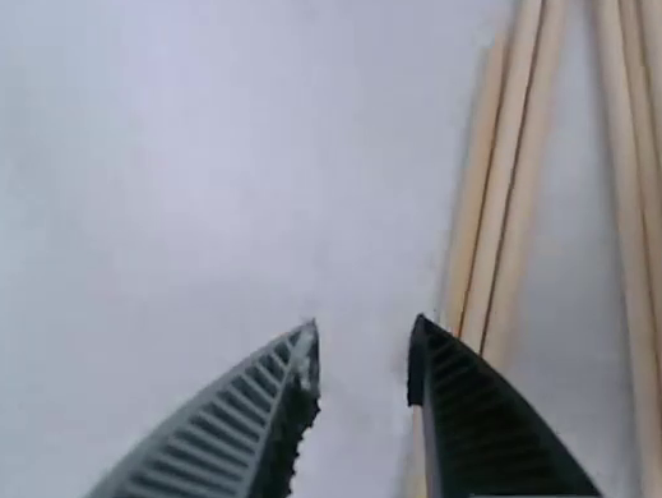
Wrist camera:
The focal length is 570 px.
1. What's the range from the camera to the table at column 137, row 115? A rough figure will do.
Looking through the camera, the table at column 137, row 115 is about 7 inches away.
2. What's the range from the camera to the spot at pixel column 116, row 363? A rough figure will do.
Looking through the camera, the spot at pixel column 116, row 363 is about 7 inches away.
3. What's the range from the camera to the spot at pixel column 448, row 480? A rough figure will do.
Looking through the camera, the spot at pixel column 448, row 480 is about 3 inches away.
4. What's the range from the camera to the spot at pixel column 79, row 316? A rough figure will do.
Looking through the camera, the spot at pixel column 79, row 316 is about 8 inches away.
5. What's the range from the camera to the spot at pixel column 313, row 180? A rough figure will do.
Looking through the camera, the spot at pixel column 313, row 180 is about 7 inches away.
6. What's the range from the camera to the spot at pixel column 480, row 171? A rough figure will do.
Looking through the camera, the spot at pixel column 480, row 171 is about 6 inches away.
